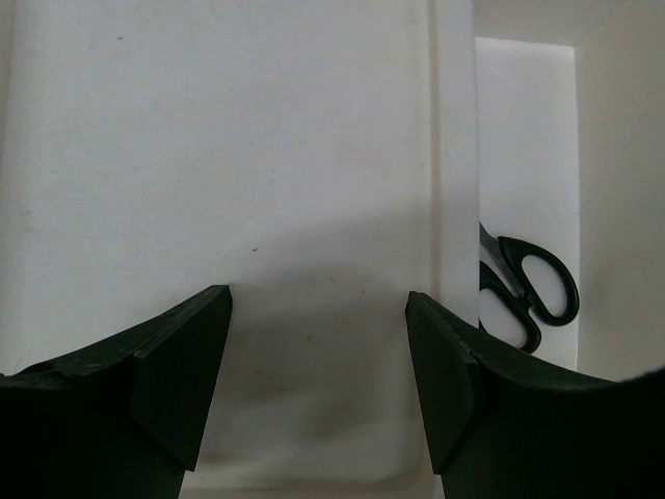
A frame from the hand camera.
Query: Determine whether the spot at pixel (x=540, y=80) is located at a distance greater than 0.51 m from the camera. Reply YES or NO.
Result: NO
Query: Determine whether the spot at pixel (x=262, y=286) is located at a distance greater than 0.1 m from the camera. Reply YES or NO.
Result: YES
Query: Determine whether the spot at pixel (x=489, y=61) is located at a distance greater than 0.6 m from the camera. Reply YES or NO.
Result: NO
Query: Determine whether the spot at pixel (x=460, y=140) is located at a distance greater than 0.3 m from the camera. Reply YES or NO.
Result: NO
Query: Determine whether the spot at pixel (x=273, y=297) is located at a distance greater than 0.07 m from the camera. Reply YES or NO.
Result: YES
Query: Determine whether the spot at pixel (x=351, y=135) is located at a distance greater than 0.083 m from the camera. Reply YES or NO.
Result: YES
